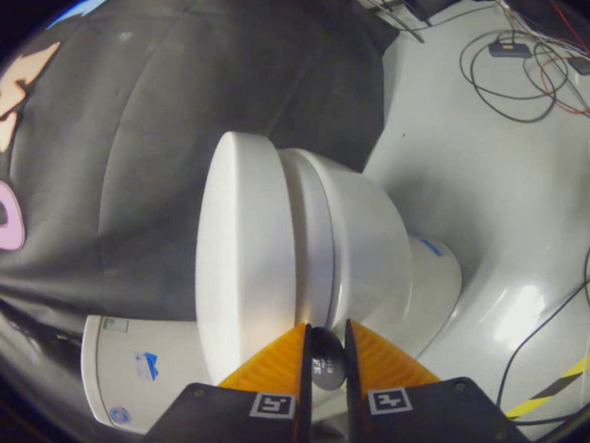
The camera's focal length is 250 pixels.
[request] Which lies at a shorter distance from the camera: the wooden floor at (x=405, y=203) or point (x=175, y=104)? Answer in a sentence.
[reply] This image doesn't seem to have a wooden floor in it.
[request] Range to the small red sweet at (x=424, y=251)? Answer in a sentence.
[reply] I don't see a small red sweet.
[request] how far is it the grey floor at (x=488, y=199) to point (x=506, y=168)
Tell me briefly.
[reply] Just about 7.5 cm.
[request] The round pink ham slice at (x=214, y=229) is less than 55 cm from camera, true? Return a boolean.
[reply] I can't tell, because I don't see any round pink ham slice.
